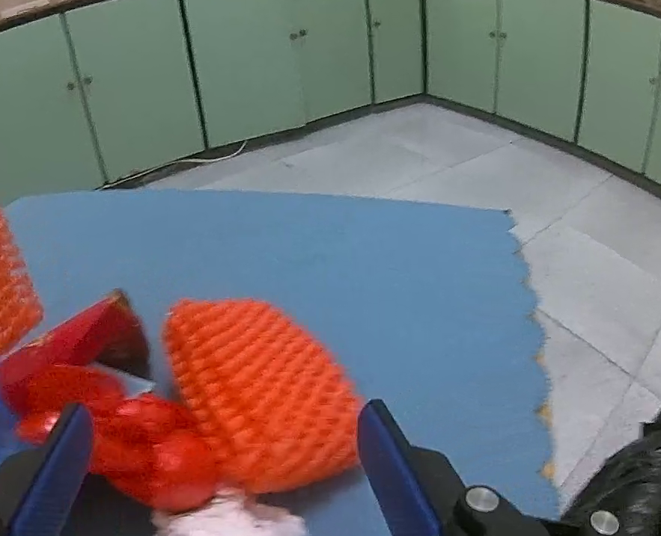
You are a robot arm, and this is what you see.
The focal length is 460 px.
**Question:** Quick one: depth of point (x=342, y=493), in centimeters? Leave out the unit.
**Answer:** 19.4

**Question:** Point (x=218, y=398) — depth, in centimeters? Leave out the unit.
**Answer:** 18.7

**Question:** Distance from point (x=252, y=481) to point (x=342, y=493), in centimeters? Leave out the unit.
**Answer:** 4.9

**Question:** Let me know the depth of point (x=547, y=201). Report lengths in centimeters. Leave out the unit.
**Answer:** 150.3

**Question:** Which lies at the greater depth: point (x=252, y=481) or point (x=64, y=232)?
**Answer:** point (x=64, y=232)

